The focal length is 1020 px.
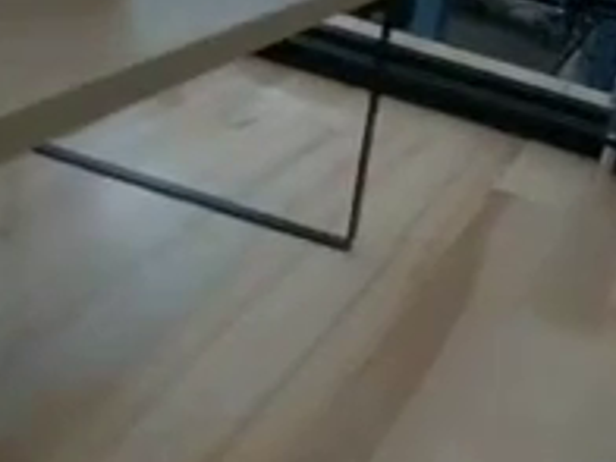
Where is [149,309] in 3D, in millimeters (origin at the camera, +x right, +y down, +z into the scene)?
(-67, 36, 473)

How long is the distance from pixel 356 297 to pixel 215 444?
0.138 metres

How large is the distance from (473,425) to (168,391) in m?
0.123

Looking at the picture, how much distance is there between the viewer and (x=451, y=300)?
1.702ft

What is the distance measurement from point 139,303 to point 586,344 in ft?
0.695

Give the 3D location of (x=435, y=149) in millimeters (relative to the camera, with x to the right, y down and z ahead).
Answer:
(89, -56, 711)

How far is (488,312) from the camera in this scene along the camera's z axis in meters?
0.509

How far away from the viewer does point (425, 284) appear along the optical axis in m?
0.530

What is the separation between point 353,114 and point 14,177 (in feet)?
0.834

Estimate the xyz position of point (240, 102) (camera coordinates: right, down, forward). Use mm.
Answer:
(-41, -85, 733)

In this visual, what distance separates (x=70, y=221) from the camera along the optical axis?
0.539 m

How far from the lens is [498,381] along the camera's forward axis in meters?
0.451

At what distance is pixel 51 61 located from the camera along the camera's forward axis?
0.296m

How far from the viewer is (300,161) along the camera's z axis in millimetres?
651

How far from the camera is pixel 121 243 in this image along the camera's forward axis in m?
0.525

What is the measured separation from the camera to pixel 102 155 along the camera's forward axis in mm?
617

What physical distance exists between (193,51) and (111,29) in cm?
2.3
